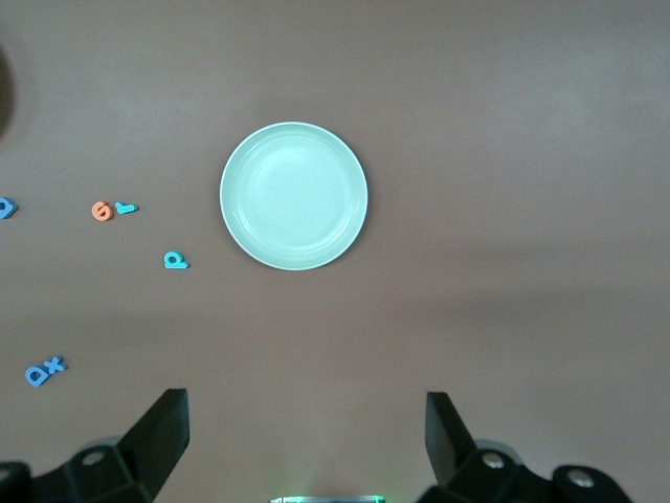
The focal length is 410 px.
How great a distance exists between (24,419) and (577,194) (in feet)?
3.014

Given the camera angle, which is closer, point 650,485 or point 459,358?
point 459,358

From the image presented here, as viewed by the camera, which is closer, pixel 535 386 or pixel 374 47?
pixel 374 47

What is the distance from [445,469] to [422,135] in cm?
49.0

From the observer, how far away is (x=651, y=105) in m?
0.541

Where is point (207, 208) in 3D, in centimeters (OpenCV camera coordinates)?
(-18.3, -6.4, 57.2)

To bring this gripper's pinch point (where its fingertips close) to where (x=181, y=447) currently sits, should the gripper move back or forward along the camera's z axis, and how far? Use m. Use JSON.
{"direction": "back", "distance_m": 0.023}

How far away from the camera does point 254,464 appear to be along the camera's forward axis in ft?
2.197

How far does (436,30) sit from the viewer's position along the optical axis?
520 mm

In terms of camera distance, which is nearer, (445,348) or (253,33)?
(253,33)

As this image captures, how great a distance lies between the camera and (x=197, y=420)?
65.0 centimetres

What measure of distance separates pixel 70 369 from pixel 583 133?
0.835 meters

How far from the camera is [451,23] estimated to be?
1.702 feet

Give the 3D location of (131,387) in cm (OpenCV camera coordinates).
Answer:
(-32.7, 21.2, 63.7)

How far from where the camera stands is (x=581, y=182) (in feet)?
1.852

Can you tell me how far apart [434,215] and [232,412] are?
44.0cm

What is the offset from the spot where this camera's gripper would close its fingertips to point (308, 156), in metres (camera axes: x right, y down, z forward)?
(-0.029, -0.191, 0.388)

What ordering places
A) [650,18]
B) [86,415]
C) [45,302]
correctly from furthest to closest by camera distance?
[86,415] > [45,302] > [650,18]

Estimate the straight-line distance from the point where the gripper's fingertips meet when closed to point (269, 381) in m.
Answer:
0.501

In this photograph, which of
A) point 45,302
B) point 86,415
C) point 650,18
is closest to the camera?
point 650,18

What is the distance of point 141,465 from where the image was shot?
4.52 inches

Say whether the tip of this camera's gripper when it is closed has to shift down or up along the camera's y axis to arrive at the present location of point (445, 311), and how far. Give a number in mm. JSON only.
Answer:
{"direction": "down", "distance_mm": 28}

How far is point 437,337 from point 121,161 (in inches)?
20.51

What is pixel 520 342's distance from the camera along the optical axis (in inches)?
24.38

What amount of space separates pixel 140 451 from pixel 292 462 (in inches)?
24.71

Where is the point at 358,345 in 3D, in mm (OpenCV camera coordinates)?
(32, 141, 620)

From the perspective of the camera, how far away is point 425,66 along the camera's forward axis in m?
0.530
